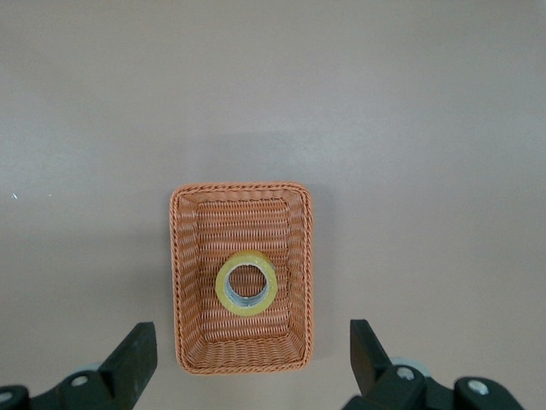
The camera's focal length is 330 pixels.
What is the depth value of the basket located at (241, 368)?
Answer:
23.1 inches
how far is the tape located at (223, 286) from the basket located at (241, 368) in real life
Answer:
5.9 inches
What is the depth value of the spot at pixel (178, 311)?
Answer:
23.0 inches
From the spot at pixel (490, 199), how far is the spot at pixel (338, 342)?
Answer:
16.2 inches
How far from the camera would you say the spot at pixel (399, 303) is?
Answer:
25.6 inches
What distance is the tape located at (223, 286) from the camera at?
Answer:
23.1 inches
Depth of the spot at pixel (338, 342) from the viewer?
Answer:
25.7 inches
